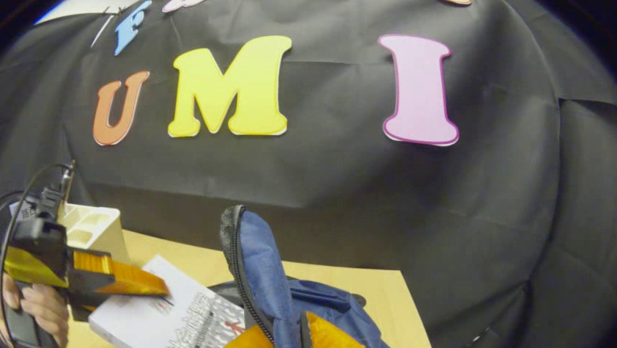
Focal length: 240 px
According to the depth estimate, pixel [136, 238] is 24.4 inches from the camera.
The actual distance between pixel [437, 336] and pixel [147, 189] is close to 40.7 inches.
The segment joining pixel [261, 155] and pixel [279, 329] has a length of 19.2 inches.
